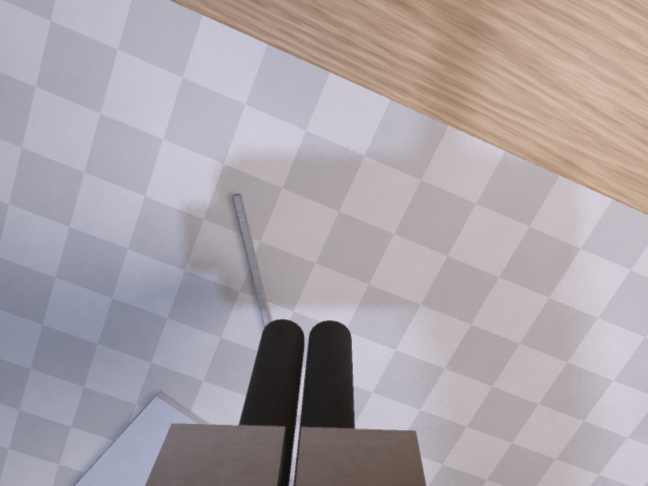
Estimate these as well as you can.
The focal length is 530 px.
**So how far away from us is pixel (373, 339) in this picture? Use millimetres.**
Its depth is about 202 millimetres.

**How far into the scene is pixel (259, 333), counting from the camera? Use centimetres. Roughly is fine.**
Maybe 20 centimetres.

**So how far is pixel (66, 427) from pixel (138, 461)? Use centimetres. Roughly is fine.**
That's roughly 3 centimetres.

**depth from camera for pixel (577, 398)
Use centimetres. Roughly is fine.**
It's about 21 centimetres away.

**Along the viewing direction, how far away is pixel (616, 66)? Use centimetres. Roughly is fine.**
Estimated at 17 centimetres.

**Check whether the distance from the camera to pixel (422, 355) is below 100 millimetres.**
no

